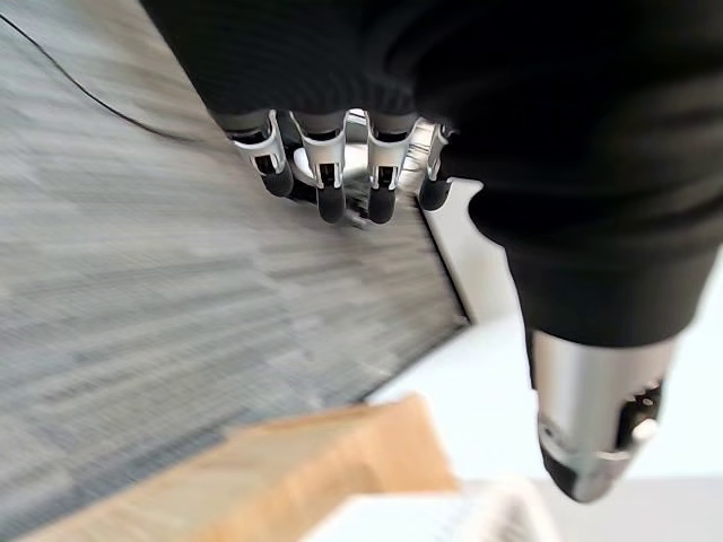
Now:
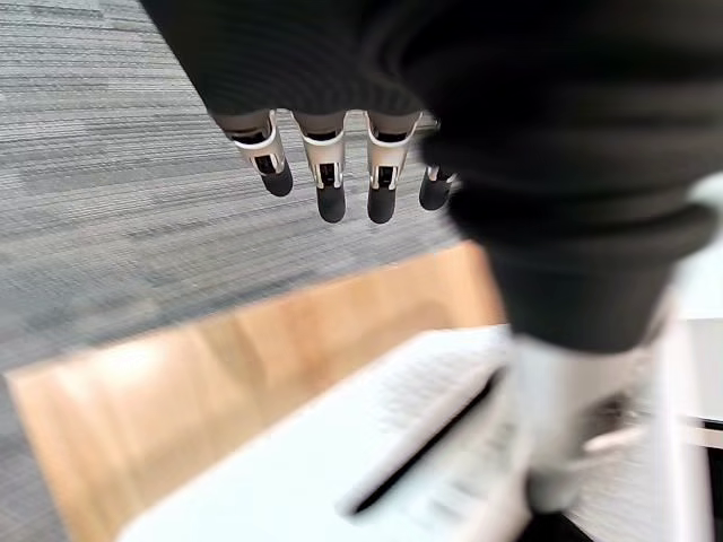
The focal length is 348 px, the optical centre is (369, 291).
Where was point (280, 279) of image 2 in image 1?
[212, 423]
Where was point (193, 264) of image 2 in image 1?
[115, 422]
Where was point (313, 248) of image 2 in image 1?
[248, 384]
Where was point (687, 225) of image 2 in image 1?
on the gripper
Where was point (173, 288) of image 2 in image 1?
[89, 452]
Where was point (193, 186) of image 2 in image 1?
[122, 339]
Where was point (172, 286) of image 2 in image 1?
[88, 450]
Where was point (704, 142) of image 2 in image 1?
on the gripper
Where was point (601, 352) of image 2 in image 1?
on the gripper
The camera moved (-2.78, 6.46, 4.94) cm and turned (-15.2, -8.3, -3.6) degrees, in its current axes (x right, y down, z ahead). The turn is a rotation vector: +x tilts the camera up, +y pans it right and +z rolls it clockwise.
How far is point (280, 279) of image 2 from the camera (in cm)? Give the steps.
Same point in image 1: (212, 423)
Lens distortion: small
Without the rotation = (212, 423) rotated by (15.2, 8.3, 3.6) degrees = (272, 314)
Shift in y = 314 − 279 = 35 px
Pixels from centre = 314 − 291 = 23 px
Depth = (focal length × move down − pixels from centre × move ahead) / shift = (348 × 6.46 − 23 × 4.94) / 35 = (2248.08 − 113.62) / 35 = 2134.46 / 35 = 61.0 cm
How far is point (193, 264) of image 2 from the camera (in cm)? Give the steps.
Same point in image 1: (115, 422)
Lens distortion: small
Without the rotation = (115, 422) rotated by (15.2, 8.3, 3.6) degrees = (192, 305)
Shift in y = 305 − 264 = 41 px
Pixels from centre = 305 − 291 = 14 px
Depth = (focal length × move down − pixels from centre × move ahead) / shift = (348 × 6.46 − 14 × 4.94) / 41 = (2248.08 − 69.16) / 41 = 2178.92 / 41 = 53.1 cm
